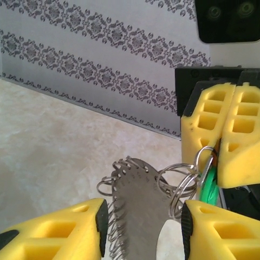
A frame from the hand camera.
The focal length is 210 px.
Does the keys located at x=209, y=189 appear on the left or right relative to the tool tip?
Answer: right
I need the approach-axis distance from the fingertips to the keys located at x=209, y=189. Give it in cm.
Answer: 1.3 cm
